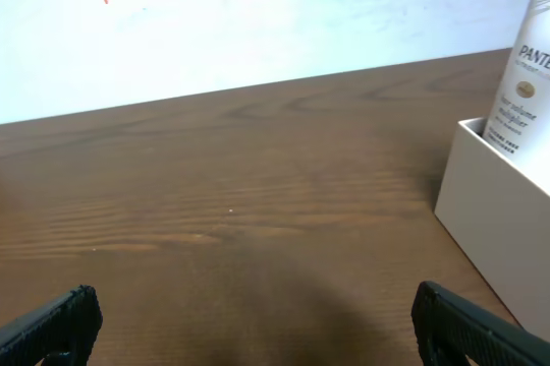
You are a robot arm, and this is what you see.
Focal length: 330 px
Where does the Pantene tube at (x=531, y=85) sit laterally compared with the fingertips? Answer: From here, 15.7 cm right.
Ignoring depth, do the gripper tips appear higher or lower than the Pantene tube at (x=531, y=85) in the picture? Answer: In the picture, the gripper tips appear lower than the Pantene tube at (x=531, y=85).
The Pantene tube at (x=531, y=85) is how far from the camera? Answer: It's 18.0 cm away.
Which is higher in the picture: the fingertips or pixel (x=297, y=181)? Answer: In the picture, pixel (x=297, y=181) appears higher than the fingertips.
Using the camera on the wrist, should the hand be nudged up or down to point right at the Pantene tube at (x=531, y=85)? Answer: Head up to aim at the Pantene tube at (x=531, y=85).
